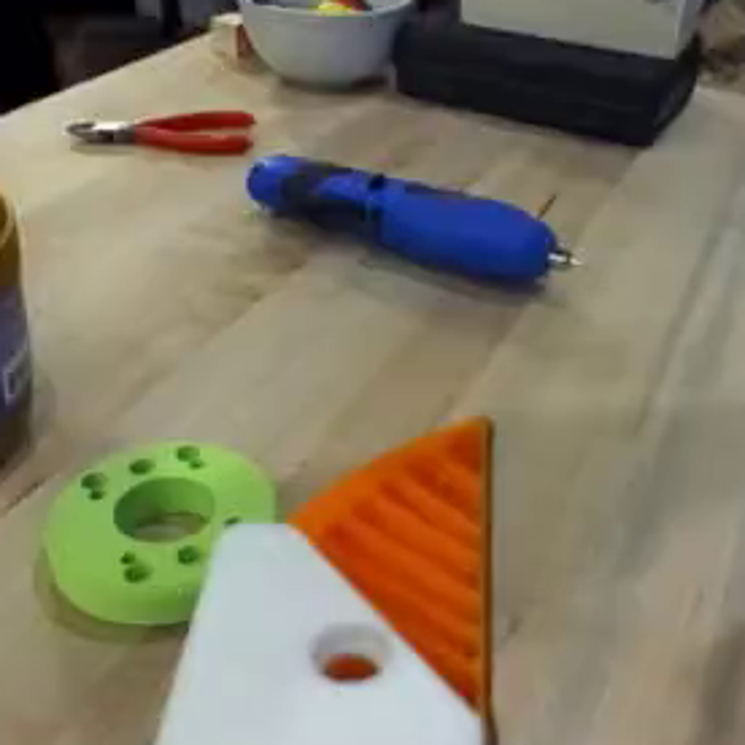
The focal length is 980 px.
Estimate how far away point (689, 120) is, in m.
0.86
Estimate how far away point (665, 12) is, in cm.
76.4
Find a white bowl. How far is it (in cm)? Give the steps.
Position in the image: (322, 49)
Edges: (246, 26), (398, 26)
Size in pixels = 398 - 246 = 152 px
Physical size ≈ 12.4 cm
Distance from the camera = focal length * physical size / size in pixels = 980 * 12.4 / 152 = 79.9 cm
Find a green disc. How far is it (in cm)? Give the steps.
Position in the image: (141, 514)
Edges: (79, 609), (218, 448)
Size in pixels = sqrt((218 - 79)^2 + (609 - 448)^2) = 213 px
Physical size ≈ 8.6 cm
Distance from the camera = focal length * physical size / size in pixels = 980 * 8.6 / 213 = 39.6 cm
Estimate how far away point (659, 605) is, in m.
0.39
